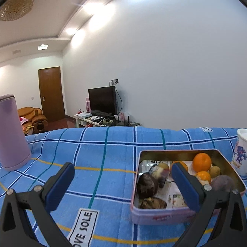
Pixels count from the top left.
how far the blue checked cloth at (107, 152) from the gold inner wall at (175, 155)
No need to be exact. Answer in a sentence. Answer: Taking depth into account, the blue checked cloth at (107, 152) and the gold inner wall at (175, 155) are 17 cm apart.
What is the distance between the camera and the blue checked cloth at (107, 152)? No need to be exact. Answer in a sentence. Answer: From where the picture was taken, the blue checked cloth at (107, 152) is about 29 cm away.
I need the actual distance from the spot at pixel (39, 124) to the spot at pixel (120, 58), not the on-screen one. No need to be exact. Answer in a sentence. Answer: Taking depth into account, the spot at pixel (39, 124) and the spot at pixel (120, 58) are 266 cm apart.
Compute the depth of the gold inner wall at (175, 155) in camera coordinates. No need to be exact. Answer in a sentence. Answer: The gold inner wall at (175, 155) is at a depth of 24 cm.
which of the spot at pixel (106, 98) and the spot at pixel (81, 137) does the camera see from farther away
Answer in a sentence. Answer: Given the spot at pixel (106, 98) and the spot at pixel (81, 137), the farther one from the lens is the spot at pixel (106, 98).
In terms of depth, which comes first from the camera: the spot at pixel (96, 43) or the spot at pixel (39, 124)? Answer in a sentence. Answer: Measured from the camera, the closer of the spot at pixel (96, 43) and the spot at pixel (39, 124) is the spot at pixel (96, 43).
Tell me the distance from the camera to the spot at pixel (55, 52). No need to be exact. Answer in a sentence. Answer: The distance between the camera and the spot at pixel (55, 52) comes out to 331 cm.
Check: the spot at pixel (120, 58) nearer than 200 cm to camera? Answer: yes
